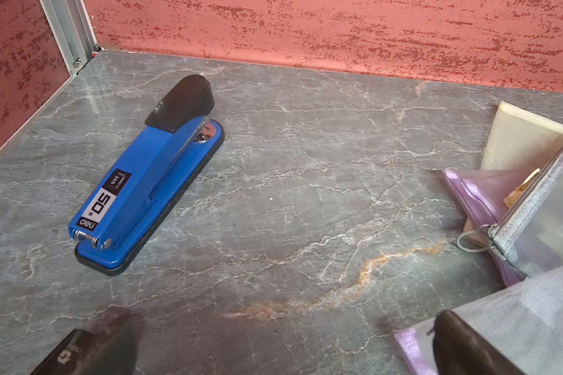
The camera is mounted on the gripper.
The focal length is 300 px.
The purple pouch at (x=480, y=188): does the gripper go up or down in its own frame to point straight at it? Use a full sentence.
For pointing at the purple pouch at (x=480, y=188), the required vertical shift in the gripper's frame is down.
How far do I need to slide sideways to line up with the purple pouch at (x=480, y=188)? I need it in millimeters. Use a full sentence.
In the left-right direction, the purple pouch at (x=480, y=188) is displaced from the claw by 161 mm right.
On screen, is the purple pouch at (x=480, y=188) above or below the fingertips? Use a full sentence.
The purple pouch at (x=480, y=188) appears above the fingertips in the photo.
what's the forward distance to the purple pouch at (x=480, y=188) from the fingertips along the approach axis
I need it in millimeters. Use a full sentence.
The fingertips would draw level with the purple pouch at (x=480, y=188) after a forward move of 148 mm.
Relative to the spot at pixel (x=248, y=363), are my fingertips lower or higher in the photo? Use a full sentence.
In the photo, the fingertips appear higher than the spot at pixel (x=248, y=363).
